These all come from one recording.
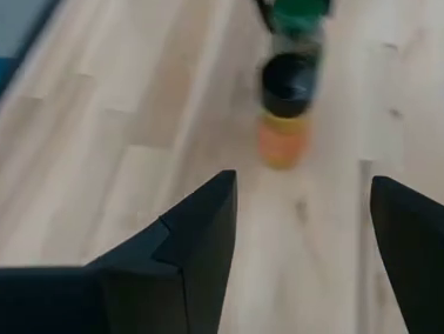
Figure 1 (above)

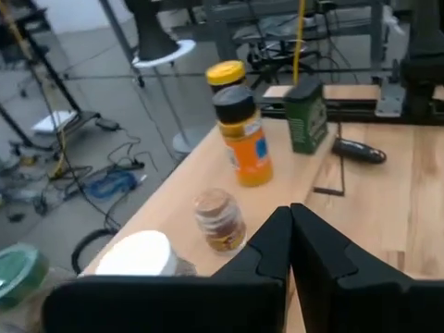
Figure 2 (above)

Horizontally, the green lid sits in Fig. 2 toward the left.
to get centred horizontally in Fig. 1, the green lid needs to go left.
